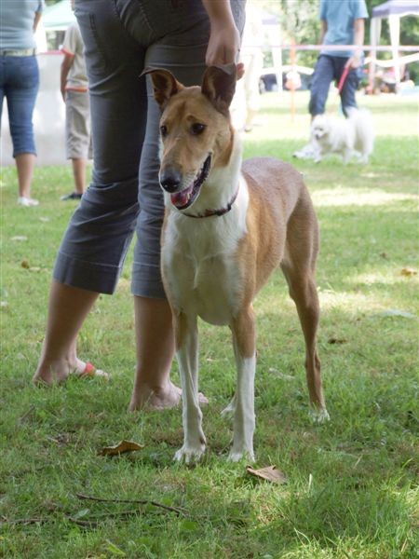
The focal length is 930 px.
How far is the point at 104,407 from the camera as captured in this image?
160 inches

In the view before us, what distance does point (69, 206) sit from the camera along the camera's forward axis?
32.0ft

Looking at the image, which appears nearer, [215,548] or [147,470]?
[215,548]

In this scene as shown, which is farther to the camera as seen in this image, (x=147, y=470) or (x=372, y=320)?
(x=372, y=320)

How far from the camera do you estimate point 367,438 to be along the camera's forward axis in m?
3.72

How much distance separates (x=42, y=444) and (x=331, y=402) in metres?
1.31

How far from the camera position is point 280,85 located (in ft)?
136

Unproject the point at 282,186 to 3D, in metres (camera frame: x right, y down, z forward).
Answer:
(0.32, -0.41, 4.09)

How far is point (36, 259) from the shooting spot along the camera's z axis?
7.15 m

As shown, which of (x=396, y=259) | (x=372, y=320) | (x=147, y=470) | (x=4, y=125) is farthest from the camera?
(x=4, y=125)

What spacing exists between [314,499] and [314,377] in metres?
1.14

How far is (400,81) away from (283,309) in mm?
37513

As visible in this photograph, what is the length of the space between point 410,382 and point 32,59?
5.93 m

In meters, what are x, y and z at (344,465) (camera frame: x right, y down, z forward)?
(0.49, 0.67, 3.37)

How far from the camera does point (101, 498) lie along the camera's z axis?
3061 millimetres

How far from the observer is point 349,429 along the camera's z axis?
3.79 metres

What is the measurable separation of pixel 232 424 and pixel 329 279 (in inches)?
108

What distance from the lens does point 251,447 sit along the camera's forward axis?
3.49m

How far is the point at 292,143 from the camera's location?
17.0m

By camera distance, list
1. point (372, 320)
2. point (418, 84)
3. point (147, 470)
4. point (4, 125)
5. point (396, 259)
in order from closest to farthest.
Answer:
1. point (147, 470)
2. point (372, 320)
3. point (396, 259)
4. point (4, 125)
5. point (418, 84)

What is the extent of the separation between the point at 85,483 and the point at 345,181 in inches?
355

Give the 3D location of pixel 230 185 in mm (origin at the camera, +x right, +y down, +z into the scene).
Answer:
(76, -338, 3371)

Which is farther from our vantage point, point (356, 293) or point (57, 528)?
point (356, 293)
